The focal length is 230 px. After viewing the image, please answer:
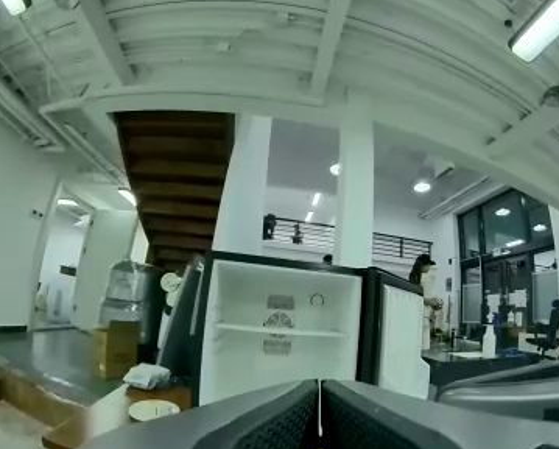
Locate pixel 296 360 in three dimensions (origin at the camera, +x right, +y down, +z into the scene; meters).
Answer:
(0.061, 0.590, 0.911)

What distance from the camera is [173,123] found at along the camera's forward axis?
3.103 metres

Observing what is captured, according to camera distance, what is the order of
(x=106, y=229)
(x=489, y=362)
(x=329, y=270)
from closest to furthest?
(x=329, y=270), (x=489, y=362), (x=106, y=229)

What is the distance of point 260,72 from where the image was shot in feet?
8.565

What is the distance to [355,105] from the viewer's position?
2.549 meters

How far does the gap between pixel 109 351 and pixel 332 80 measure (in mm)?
4094

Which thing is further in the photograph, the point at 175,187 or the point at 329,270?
the point at 175,187

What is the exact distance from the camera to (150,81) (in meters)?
2.562

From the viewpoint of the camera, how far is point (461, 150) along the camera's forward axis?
2588 millimetres

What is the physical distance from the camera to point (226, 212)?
96.83 inches

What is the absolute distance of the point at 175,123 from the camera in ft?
10.148

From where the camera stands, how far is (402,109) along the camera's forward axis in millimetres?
2631

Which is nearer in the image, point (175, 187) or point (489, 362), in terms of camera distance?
point (489, 362)

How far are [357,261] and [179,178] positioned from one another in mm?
2991

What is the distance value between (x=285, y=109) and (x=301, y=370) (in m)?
2.629

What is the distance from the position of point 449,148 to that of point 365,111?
4.167 ft

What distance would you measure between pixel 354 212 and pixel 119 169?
15.061ft

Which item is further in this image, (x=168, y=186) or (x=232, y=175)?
(x=168, y=186)

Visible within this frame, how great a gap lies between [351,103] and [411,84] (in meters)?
0.752

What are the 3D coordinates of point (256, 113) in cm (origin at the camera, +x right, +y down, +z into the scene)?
(-29.3, -131.4, 275.8)

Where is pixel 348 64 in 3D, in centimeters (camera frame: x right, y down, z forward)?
(68.1, -178.1, 234.8)

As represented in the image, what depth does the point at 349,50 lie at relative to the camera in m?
2.182

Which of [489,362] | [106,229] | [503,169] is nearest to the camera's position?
[489,362]
